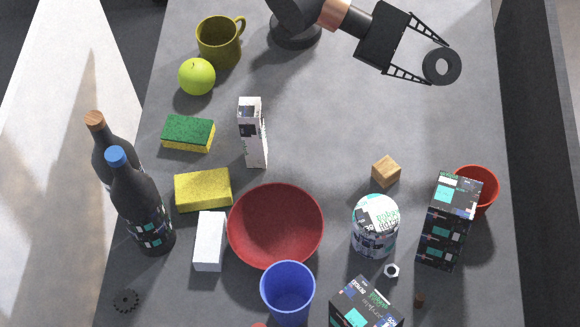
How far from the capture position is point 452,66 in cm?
123.0

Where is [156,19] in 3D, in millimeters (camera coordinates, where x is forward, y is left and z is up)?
(2630, 514, 551)

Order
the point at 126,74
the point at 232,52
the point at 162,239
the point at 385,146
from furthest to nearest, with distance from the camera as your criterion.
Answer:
1. the point at 126,74
2. the point at 232,52
3. the point at 385,146
4. the point at 162,239

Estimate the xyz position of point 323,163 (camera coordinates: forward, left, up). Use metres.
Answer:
(1.365, -0.068, 0.001)

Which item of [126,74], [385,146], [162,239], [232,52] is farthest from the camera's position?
[126,74]

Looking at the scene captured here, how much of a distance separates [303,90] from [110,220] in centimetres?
77.9

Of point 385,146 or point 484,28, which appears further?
point 484,28

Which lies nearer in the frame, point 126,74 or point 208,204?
point 208,204

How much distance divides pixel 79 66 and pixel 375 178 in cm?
80.0

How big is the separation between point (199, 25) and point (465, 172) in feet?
2.109

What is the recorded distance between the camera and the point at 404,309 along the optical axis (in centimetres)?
120.0

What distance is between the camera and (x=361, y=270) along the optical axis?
124.2cm

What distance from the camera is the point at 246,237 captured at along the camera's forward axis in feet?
4.181

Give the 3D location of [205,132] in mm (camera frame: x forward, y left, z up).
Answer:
(1377, 170, 62)

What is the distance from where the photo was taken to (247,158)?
1.334 m

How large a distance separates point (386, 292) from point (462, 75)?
1.712ft

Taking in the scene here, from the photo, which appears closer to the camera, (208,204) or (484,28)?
(208,204)

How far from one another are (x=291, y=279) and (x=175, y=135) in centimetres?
39.9

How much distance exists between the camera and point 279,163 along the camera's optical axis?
1.370 m

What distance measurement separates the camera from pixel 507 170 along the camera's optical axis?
133.5cm

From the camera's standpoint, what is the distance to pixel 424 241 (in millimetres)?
1165

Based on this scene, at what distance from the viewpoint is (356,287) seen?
3.443 ft

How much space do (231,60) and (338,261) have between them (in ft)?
1.687
